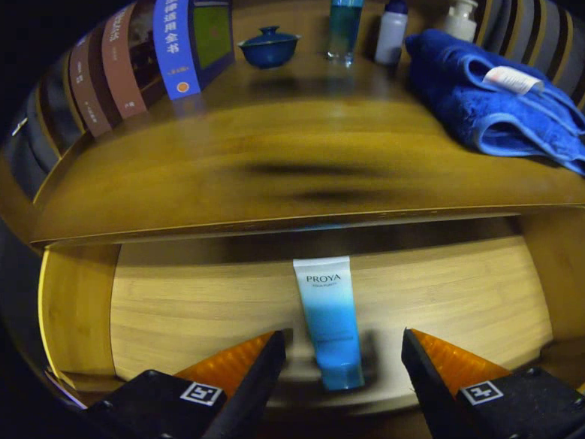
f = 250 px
What's the depth to the open drawer at [199, 301]? Roughly is fine. Spell it out.
=> Two hundred nine millimetres
From where this photo was taken, how far away is the point at [188, 249]? Roughly is fine. Spell it out.
=> Two hundred forty-three millimetres
depth check: the point at [335, 392] beyond the point at [462, 358]? Answer yes or no.
=> Yes
Which is further into the scene, the point at [535, 170] or the point at [171, 125]?
=> The point at [171, 125]
what depth is the point at [316, 169] at
Roughly is fine. Spell it out.
=> One hundred nineteen millimetres
What's the depth of the point at [161, 180] in this frame? Roughly is fine. Spell it out.
=> One hundred thirty millimetres
I'm wondering how far the point at [161, 180] is from the open drawer at [199, 301]. Roughly is fine. Spell it out.
=> One hundred thirty-seven millimetres
Between the point at [171, 125] and the point at [316, 169], what's the distance? Roughly is fine. Spell it out.
=> One hundred forty-three millimetres
